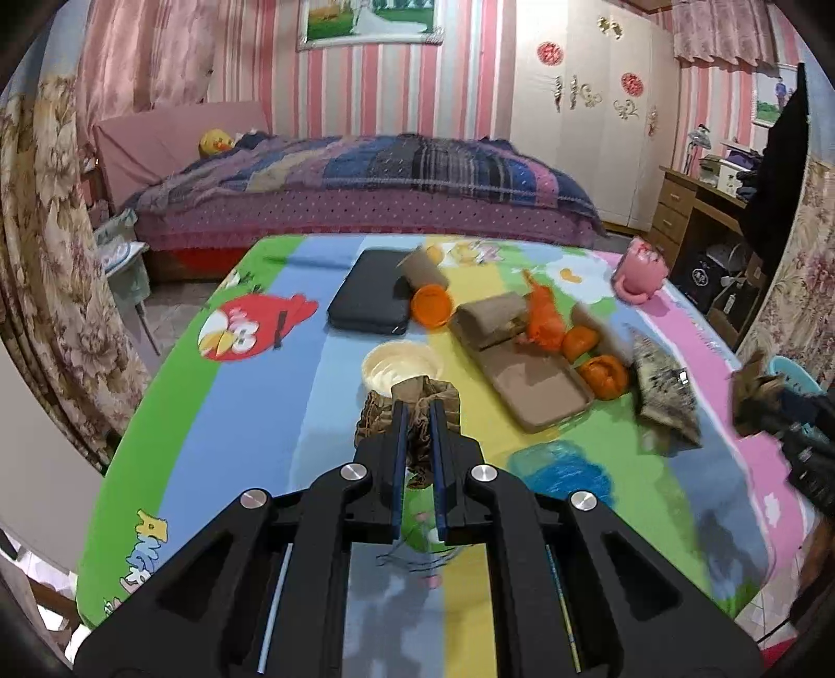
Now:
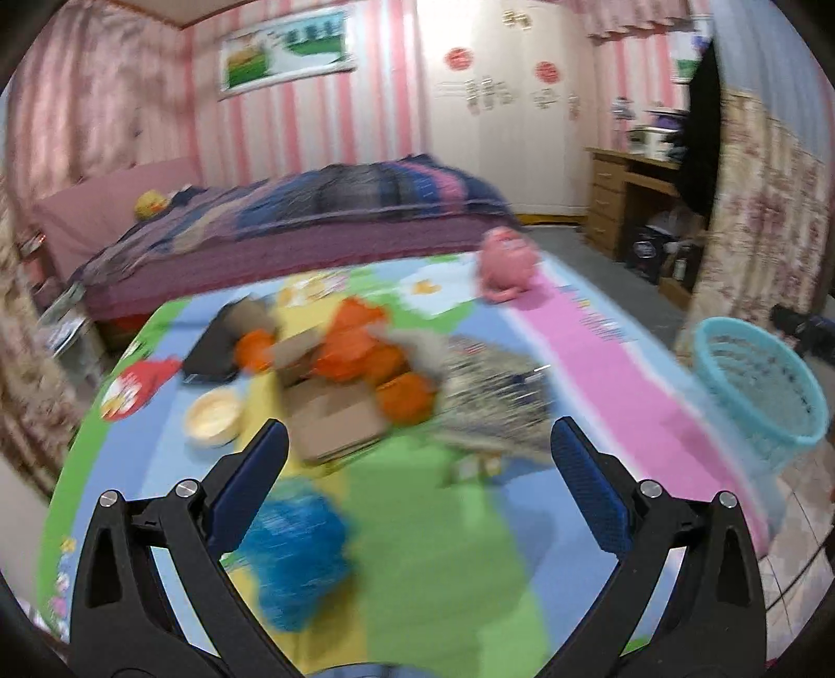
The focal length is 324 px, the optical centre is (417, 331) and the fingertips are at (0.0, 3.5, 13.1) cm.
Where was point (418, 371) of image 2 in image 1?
[613, 353]
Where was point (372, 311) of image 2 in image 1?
[543, 288]
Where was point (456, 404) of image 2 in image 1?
[652, 386]
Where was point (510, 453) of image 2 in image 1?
[679, 431]
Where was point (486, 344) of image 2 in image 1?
[651, 340]
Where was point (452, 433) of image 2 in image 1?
[653, 409]
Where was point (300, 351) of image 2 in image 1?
[512, 314]
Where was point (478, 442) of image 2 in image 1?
[666, 419]
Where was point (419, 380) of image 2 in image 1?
[617, 361]
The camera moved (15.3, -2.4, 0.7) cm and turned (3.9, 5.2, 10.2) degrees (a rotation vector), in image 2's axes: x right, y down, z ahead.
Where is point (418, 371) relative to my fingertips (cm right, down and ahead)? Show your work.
Match in image 1: (613, 353)
Lens distortion: too large to triangulate
Depth by eye ≈ 25.7 cm
Right of the camera = (x - centre x) × depth / focal length = (418 - 417) × 25.7 / 324 = 0.1 cm
Down from the camera = (y - centre y) × depth / focal length = (371 - 331) × 25.7 / 324 = 3.2 cm
Offset = (right, down, depth) - fingertips = (0.1, 3.2, 25.7) - (0.0, 3.5, 13.1) = (0.1, -0.3, 12.6) cm
Between the fingers? no
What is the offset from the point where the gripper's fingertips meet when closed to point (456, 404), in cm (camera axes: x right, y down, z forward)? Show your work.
Match in image 1: (652, 386)
Lens distortion: too large to triangulate
Depth by eye ≈ 21.9 cm
Right of the camera = (x - centre x) × depth / focal length = (456 - 417) × 21.9 / 324 = 2.6 cm
Down from the camera = (y - centre y) × depth / focal length = (404 - 331) × 21.9 / 324 = 4.9 cm
Offset = (right, down, depth) - fingertips = (2.6, 4.9, 21.9) - (0.0, 3.5, 13.1) = (2.6, 1.4, 8.8) cm
Between the fingers? no
